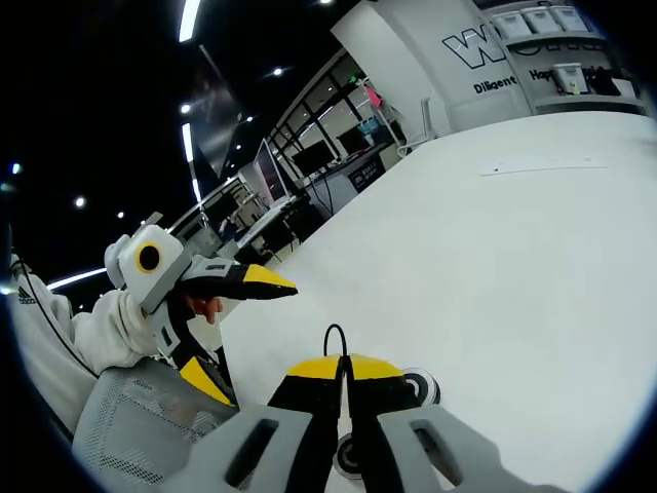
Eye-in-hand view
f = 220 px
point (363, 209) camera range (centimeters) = 59.1
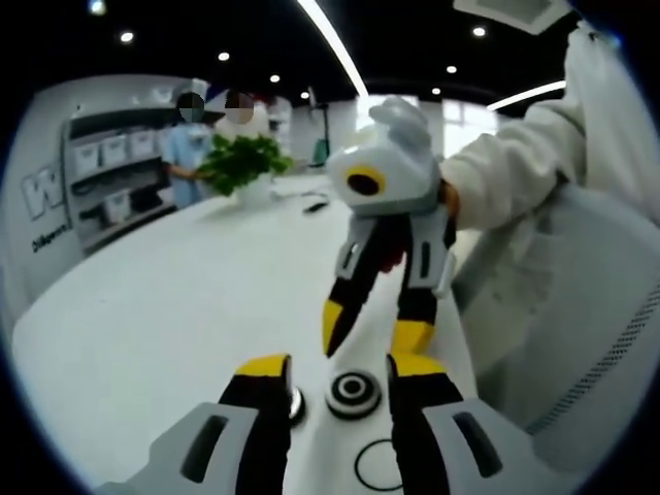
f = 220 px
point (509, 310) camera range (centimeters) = 19.2
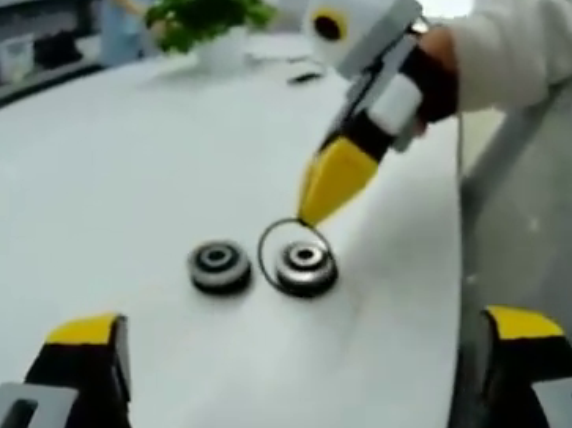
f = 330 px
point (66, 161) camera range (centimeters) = 39.9
